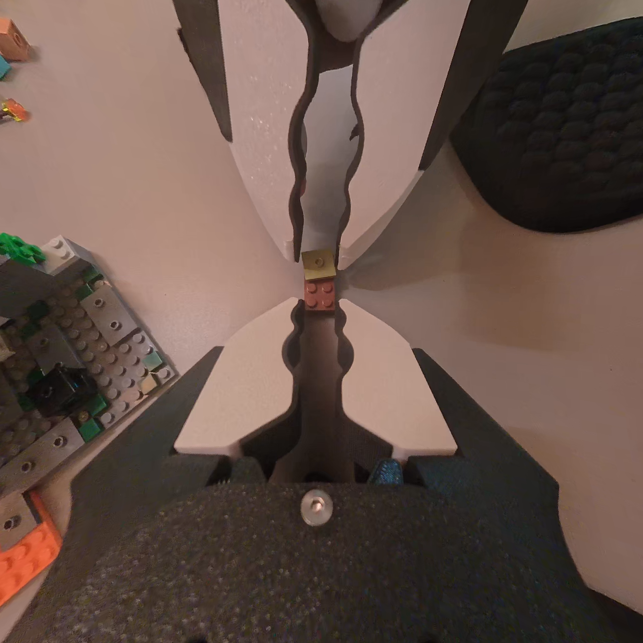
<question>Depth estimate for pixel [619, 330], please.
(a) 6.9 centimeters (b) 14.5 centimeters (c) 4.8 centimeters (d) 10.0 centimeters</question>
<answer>b</answer>
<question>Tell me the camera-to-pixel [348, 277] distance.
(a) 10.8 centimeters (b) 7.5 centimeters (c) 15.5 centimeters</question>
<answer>c</answer>
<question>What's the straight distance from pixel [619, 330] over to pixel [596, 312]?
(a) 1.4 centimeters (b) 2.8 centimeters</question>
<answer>a</answer>
